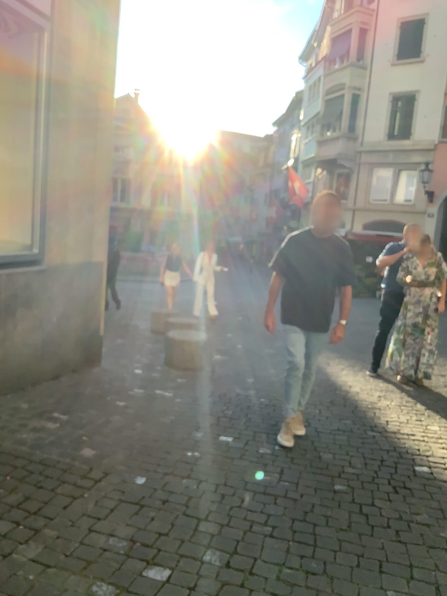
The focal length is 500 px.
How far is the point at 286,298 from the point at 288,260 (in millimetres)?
282

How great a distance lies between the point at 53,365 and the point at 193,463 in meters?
2.04

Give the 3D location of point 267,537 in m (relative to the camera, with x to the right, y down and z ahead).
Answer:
(0.21, 1.17, 2.39)

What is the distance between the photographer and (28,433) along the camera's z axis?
3.25 metres

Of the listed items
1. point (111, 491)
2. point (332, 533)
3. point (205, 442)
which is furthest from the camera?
point (205, 442)

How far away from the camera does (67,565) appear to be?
6.67 ft

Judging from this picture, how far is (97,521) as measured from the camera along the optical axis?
7.77 ft

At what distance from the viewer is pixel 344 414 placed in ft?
14.4

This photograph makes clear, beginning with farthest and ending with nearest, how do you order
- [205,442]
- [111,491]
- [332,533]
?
[205,442]
[111,491]
[332,533]

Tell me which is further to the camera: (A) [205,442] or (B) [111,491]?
(A) [205,442]

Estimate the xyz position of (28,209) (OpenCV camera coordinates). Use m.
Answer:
(-1.71, -0.72, 4.41)

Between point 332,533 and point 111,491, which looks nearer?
point 332,533

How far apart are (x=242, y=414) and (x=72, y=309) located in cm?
197

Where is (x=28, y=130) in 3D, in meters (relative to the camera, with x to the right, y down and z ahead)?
(-1.70, -1.41, 4.39)

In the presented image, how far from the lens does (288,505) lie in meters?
2.71

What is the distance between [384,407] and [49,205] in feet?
11.7

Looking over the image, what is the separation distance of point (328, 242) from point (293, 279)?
0.38 meters

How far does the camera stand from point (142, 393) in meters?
4.43

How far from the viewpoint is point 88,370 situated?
4910 mm

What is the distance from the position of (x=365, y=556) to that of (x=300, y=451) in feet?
3.88

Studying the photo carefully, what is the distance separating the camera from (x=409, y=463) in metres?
3.43

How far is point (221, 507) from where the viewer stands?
2.62m
